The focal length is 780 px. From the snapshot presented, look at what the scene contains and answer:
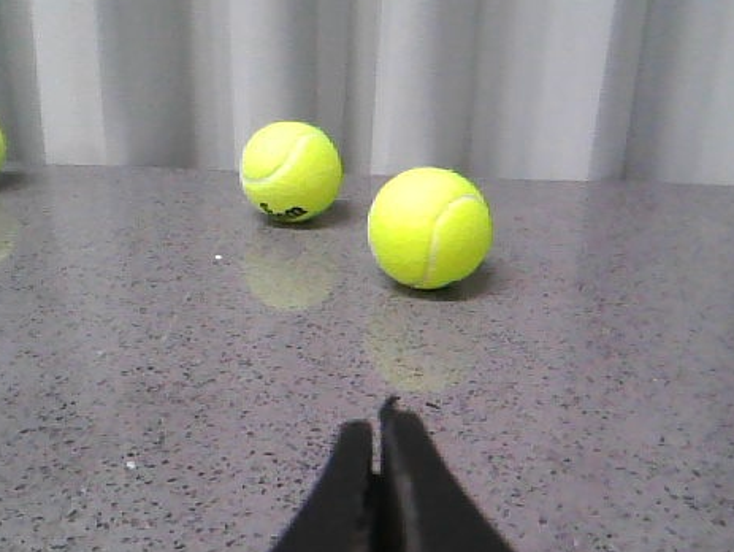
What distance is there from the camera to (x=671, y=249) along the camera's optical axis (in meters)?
0.508

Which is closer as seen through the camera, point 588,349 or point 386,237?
point 588,349

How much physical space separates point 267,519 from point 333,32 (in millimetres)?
477

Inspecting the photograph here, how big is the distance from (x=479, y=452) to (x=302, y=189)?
0.838ft

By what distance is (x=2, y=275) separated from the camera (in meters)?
0.427

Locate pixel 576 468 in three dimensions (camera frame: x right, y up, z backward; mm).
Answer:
(75, -69, -283)

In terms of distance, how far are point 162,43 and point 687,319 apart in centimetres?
45.3

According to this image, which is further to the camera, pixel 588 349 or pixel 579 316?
pixel 579 316

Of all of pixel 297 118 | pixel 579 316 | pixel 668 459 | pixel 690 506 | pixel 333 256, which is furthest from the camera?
pixel 297 118

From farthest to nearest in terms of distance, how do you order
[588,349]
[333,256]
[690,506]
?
[333,256] > [588,349] > [690,506]

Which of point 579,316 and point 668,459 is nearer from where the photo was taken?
point 668,459

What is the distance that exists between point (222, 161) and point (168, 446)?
16.67 inches

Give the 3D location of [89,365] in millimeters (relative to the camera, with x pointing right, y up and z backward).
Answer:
(-119, -38, -338)

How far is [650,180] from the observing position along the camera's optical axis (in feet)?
2.231

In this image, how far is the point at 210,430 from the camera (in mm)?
296

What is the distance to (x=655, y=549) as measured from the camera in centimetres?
24.6

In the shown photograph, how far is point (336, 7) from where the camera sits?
631 mm

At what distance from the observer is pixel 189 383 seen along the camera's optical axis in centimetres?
32.8

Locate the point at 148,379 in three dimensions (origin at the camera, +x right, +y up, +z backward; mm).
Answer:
(-92, -43, -329)

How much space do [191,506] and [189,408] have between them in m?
0.060

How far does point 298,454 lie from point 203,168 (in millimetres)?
445

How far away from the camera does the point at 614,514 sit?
261mm

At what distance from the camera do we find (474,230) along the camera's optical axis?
40.8 centimetres
